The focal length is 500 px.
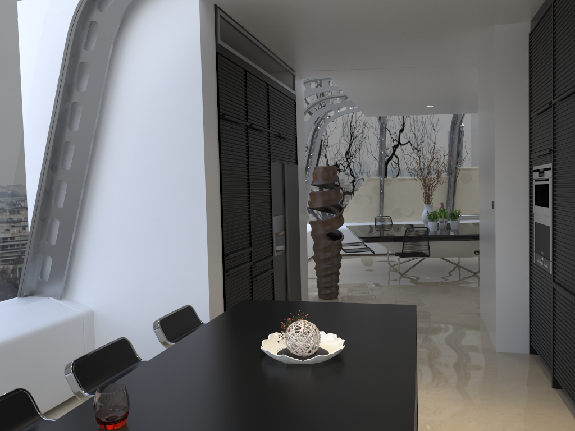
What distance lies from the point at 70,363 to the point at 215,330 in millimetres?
640

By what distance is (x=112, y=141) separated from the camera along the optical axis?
3.71 metres

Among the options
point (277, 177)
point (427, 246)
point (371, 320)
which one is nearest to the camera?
point (371, 320)

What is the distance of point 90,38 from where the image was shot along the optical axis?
371 centimetres

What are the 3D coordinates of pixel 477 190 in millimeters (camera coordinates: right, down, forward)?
(4300, -565, 11264)

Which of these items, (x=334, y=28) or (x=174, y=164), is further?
(x=334, y=28)

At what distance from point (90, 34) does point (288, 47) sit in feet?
6.27

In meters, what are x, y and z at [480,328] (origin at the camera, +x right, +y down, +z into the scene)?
(2.03, 1.19, 5.25)

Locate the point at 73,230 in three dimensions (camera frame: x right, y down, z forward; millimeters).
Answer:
(-1604, 112, 3739)

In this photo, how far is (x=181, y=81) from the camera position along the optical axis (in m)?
3.52

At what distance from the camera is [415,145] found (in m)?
11.0

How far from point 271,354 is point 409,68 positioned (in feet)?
15.7

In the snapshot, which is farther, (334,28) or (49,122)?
(334,28)

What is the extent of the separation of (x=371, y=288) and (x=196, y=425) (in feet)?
20.8

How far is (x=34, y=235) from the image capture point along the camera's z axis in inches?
149

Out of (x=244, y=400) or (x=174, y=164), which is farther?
(x=174, y=164)

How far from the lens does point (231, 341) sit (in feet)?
7.09

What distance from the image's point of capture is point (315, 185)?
6.99 meters

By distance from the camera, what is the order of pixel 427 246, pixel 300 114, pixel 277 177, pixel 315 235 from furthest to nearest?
pixel 427 246 > pixel 315 235 > pixel 300 114 > pixel 277 177

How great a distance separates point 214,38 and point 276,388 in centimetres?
283

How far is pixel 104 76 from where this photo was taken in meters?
3.59

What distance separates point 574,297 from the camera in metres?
3.09

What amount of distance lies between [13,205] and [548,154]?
3921mm
